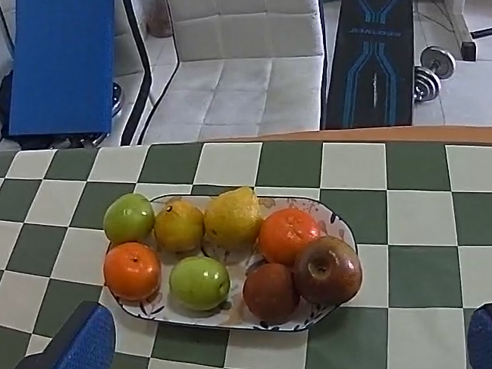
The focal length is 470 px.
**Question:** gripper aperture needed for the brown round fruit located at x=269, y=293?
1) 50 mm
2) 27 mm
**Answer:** 1

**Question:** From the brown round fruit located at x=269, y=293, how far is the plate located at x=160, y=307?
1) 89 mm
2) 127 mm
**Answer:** 2

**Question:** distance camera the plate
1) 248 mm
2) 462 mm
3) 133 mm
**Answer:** 2

